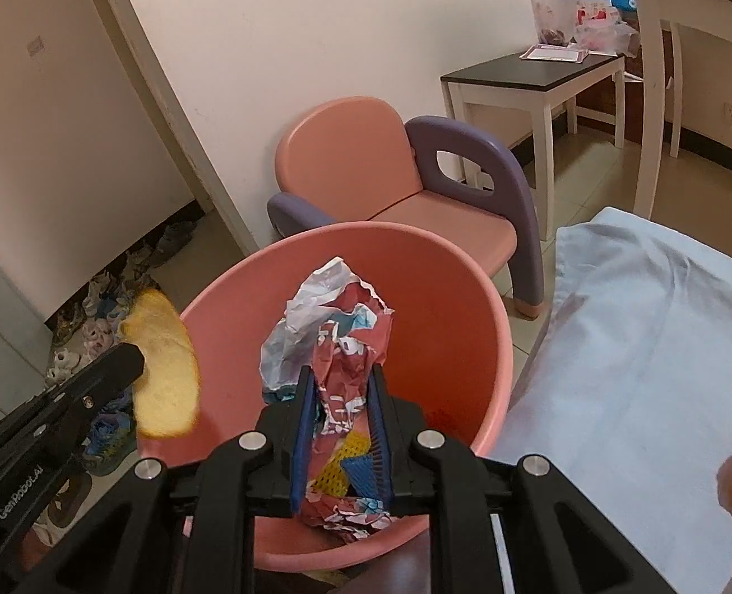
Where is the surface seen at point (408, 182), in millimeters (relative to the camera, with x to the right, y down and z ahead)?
(96, -248, 721)

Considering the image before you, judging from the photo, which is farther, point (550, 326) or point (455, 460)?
point (550, 326)

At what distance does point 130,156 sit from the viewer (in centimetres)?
131.3

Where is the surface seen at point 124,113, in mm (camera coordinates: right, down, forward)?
(-1150, -888, 1180)

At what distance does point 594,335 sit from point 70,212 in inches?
77.68

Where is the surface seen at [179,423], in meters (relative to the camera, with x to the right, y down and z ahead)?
(-0.085, 0.059, 0.134)

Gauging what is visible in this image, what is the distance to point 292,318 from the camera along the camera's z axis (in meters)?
0.132

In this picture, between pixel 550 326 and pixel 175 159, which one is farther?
pixel 175 159

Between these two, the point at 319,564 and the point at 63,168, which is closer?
the point at 319,564

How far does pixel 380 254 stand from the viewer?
23.9 centimetres

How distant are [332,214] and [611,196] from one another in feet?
3.287

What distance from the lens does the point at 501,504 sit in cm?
6.6

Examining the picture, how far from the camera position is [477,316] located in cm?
17.3

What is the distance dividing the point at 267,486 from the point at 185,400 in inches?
3.89

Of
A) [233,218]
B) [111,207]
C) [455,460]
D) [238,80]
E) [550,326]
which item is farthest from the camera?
[111,207]

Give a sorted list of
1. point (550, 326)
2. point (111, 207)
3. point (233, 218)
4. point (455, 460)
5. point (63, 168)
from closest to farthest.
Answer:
point (455, 460) < point (550, 326) < point (233, 218) < point (63, 168) < point (111, 207)

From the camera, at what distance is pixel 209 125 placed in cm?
52.3

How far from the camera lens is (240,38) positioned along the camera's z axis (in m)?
0.467

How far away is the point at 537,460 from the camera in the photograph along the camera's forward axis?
0.225ft

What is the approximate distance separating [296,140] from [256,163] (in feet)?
0.374

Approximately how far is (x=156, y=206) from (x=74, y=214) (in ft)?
1.540

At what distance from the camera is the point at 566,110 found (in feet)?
4.133
